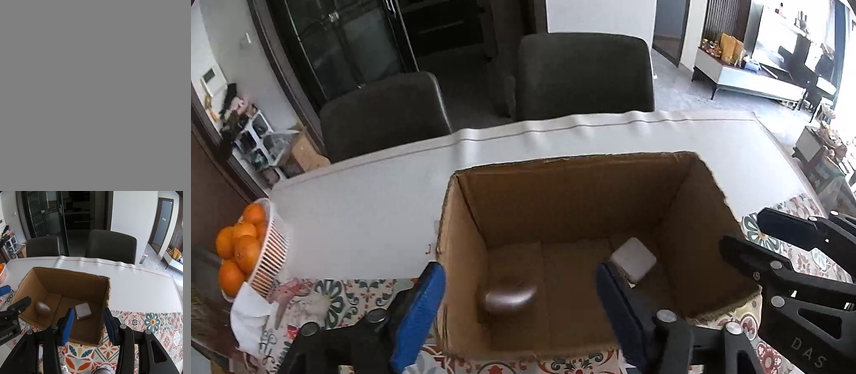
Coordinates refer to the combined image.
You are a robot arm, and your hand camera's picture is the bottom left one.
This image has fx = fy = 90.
Operator: Guess how far the spot at (79, 276) is from the lens.
Robot: 21.1 cm.
Operator: Please give distance of the patterned tile cloth @ (157, 322) from the white square charger @ (83, 311).
Robot: 32.1 cm.
Operator: Tell me how far into the scene the silver egg-shaped gadget @ (43, 308) sits, measured from the camera.
Robot: 25.2 cm.
Operator: What's the distance to the patterned tile cloth @ (157, 322) from the camera position?
Robot: 26.2 cm.
Operator: Which of the spot at (61, 301) and the white square charger @ (83, 311) is at the front, depth-wise?
Robot: The white square charger @ (83, 311).
Operator: What's the range from the camera to the spot at (145, 226)?
Robot: 86.6 cm.
Operator: Find the distance between the spot at (61, 301) and the spot at (79, 276).
Robot: 15.7 cm.
Operator: farther from camera: the spot at (46, 275) or the spot at (61, 235)?
Robot: The spot at (61, 235).
